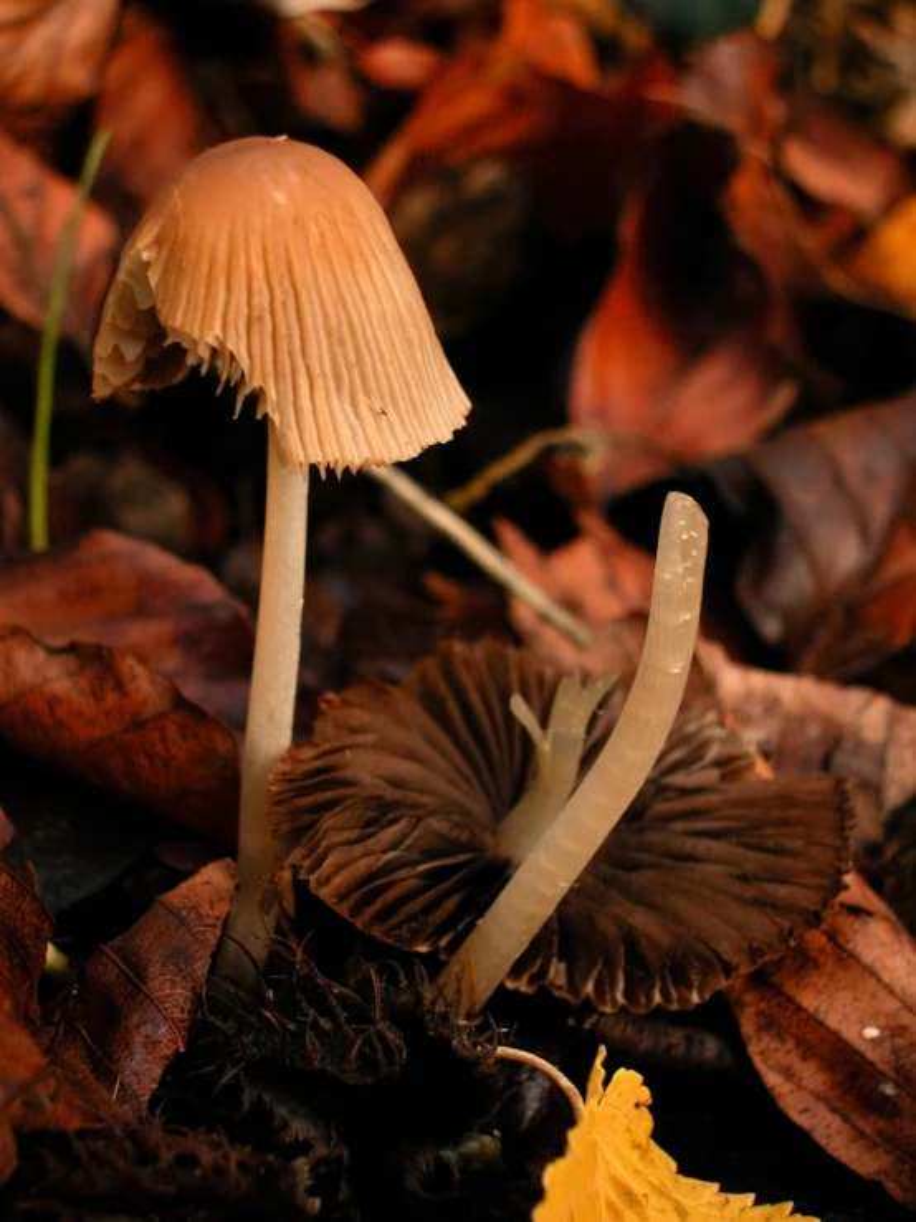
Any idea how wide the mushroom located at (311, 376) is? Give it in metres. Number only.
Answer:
0.032
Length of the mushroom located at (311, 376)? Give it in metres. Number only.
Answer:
0.073
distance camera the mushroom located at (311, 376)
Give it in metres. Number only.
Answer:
0.172
